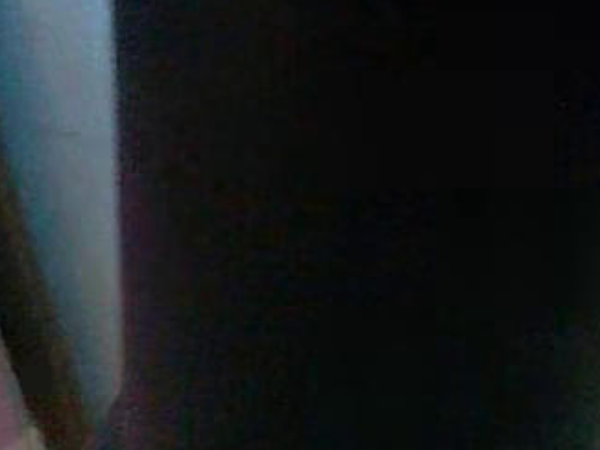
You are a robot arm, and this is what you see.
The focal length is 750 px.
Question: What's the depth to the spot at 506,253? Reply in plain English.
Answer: From the viewpoint of this photo, the spot at 506,253 is 50 millimeters away.

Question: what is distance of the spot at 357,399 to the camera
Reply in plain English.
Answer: Along the camera's viewing axis, the spot at 357,399 is 53 millimeters out.

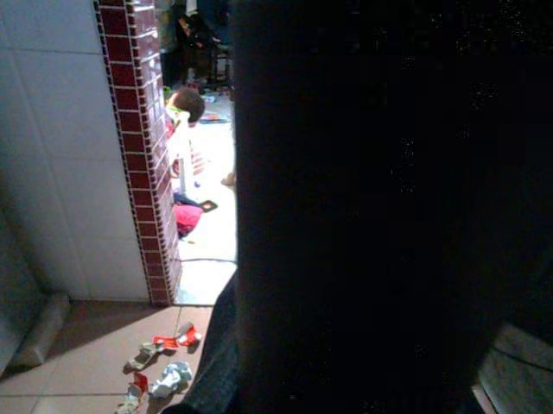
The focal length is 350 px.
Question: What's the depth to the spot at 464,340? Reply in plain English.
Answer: From the viewpoint of this photo, the spot at 464,340 is 72 millimeters away.

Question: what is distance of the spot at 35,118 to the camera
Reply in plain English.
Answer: Along the camera's viewing axis, the spot at 35,118 is 767 millimeters out.

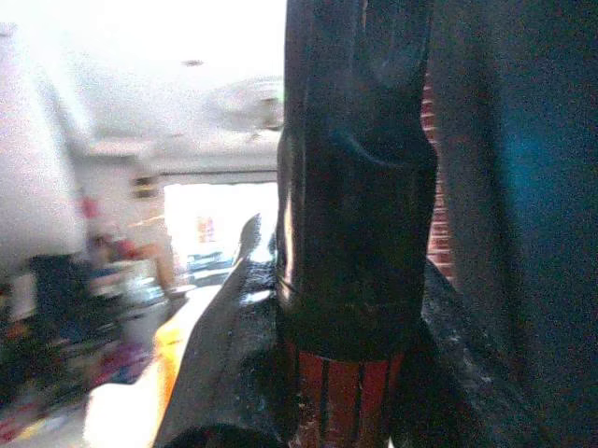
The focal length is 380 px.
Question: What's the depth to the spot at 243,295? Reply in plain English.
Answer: From the viewpoint of this photo, the spot at 243,295 is 63 millimeters away.

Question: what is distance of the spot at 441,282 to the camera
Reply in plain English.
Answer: Along the camera's viewing axis, the spot at 441,282 is 69 millimeters out.

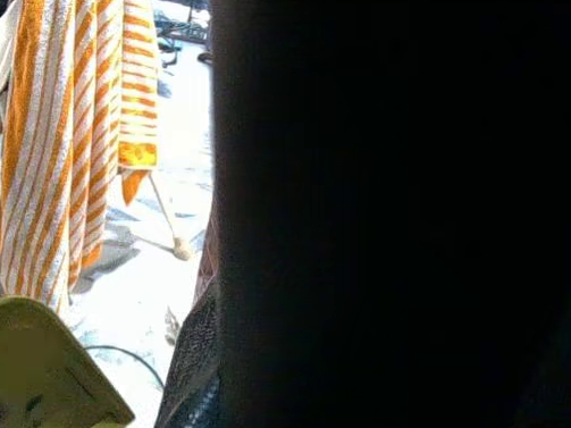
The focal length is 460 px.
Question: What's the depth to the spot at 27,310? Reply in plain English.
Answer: From the viewpoint of this photo, the spot at 27,310 is 533 millimeters away.

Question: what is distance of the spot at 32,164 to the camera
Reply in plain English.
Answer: Along the camera's viewing axis, the spot at 32,164 is 918 millimeters out.

